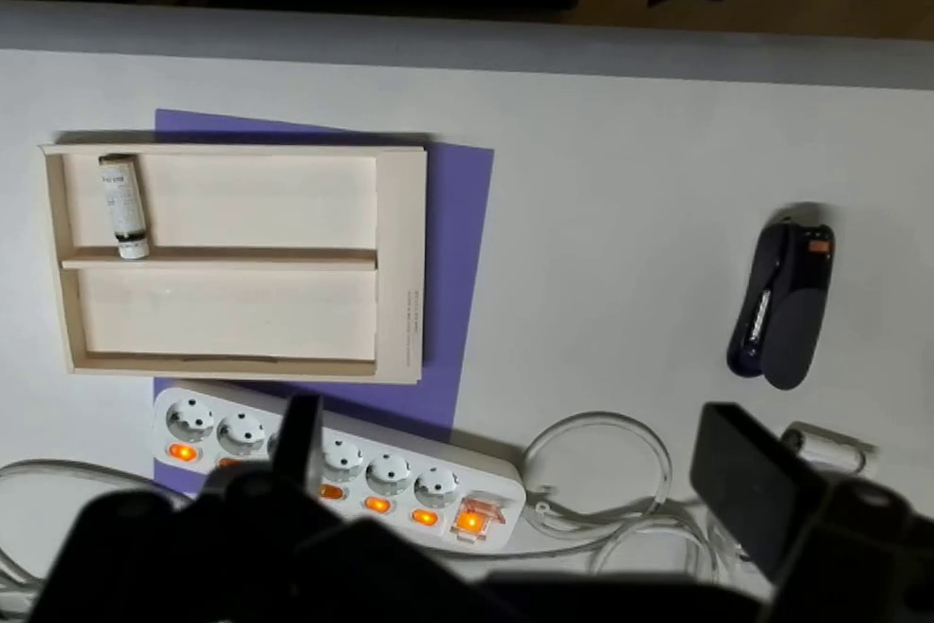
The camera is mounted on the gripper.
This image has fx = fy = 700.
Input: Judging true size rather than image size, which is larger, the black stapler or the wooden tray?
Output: Comparing the black stapler with the wooden tray by longest dimension, the larger is the wooden tray.
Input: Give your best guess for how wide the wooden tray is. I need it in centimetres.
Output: The wooden tray is approximately 18.2 cm in width.
